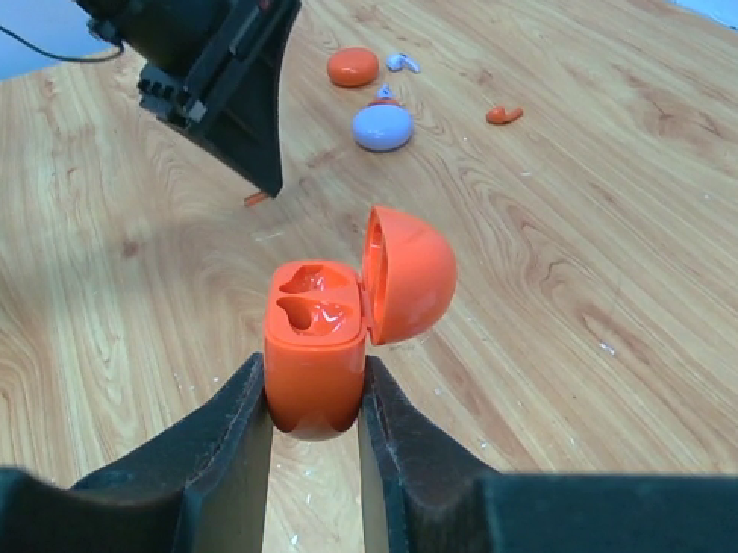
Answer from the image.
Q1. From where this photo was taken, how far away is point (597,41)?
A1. The depth is 59 cm.

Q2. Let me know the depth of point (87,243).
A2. The depth is 44 cm.

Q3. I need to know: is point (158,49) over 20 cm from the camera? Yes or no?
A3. yes

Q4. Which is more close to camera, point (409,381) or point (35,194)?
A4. It's point (409,381).

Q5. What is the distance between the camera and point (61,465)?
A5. 31 cm or so.

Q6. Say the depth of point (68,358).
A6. 36 cm from the camera.

